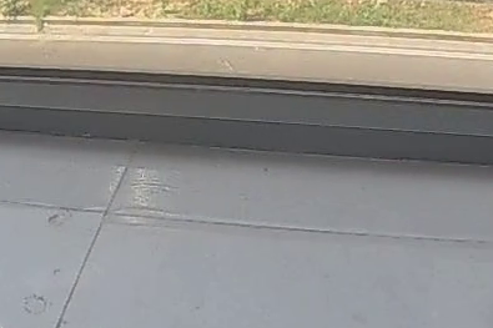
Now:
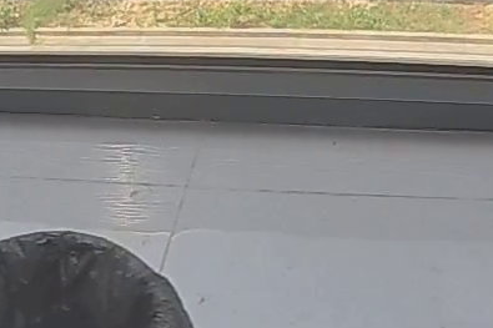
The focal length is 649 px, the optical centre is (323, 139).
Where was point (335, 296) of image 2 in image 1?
out of view
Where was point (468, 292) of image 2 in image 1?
out of view
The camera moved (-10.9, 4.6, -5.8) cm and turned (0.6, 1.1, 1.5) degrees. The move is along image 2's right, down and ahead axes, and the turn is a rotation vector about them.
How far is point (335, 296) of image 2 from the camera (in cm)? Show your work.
In image 1: out of view, so can't triangulate
Depth by eye ≈ 73.4 cm
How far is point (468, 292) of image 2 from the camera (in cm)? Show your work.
In image 1: out of view, so can't triangulate
Depth by eye ≈ 73.5 cm
